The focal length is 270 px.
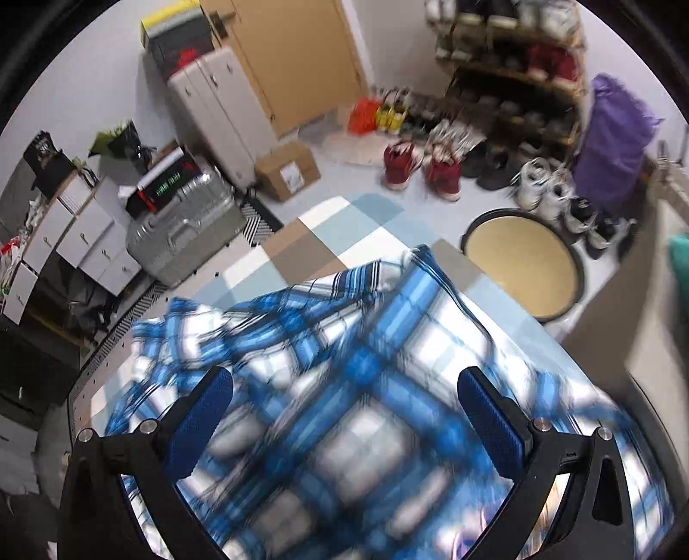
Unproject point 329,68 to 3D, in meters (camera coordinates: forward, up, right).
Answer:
(1.278, 1.505, -0.091)

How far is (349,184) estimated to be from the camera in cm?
99.0

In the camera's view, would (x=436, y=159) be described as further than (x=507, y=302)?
Yes

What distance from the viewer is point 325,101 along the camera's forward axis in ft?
4.78

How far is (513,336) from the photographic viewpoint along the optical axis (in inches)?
7.29

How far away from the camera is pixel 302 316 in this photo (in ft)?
0.66

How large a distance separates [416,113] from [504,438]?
4.579 feet

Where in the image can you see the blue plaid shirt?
[327, 388]

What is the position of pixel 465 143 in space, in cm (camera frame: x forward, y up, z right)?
(85.6, 60.9, 49.2)

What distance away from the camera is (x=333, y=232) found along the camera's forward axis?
290 millimetres

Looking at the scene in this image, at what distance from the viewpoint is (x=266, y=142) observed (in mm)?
1018

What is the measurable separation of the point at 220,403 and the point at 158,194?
96.5cm

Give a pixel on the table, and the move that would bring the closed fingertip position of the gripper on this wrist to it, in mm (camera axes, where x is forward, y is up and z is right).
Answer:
[301,241], offset (166, 97, -47)

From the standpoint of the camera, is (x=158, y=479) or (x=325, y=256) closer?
(x=158, y=479)

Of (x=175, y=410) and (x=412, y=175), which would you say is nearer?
(x=175, y=410)

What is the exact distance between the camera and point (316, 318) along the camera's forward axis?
19.9 centimetres

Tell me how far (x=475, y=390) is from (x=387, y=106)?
4.787 ft

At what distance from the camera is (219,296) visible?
28.3 cm

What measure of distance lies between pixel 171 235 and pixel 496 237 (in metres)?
1.02
